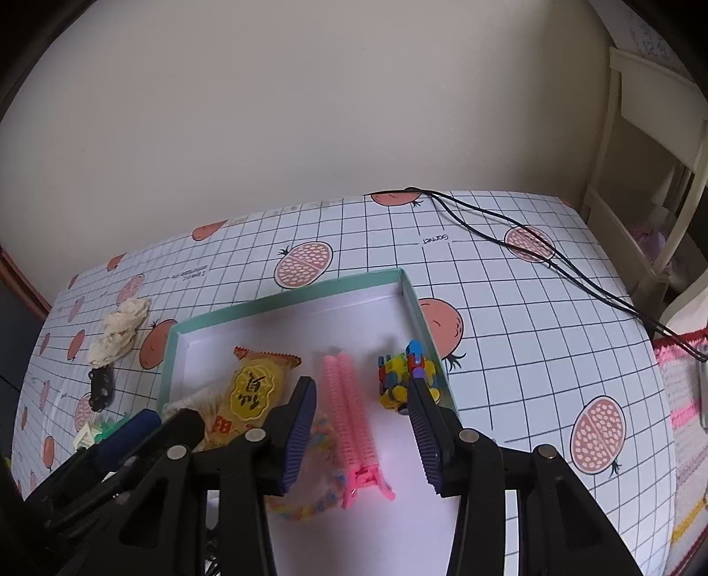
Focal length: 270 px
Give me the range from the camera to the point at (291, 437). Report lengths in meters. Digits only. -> 0.079
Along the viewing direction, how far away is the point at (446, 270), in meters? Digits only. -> 0.252
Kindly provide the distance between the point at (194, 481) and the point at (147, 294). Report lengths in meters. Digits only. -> 0.373
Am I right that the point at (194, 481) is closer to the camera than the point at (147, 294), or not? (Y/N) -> Y
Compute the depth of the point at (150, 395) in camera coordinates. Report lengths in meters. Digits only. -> 0.216
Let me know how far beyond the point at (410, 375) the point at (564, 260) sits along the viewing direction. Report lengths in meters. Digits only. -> 0.073
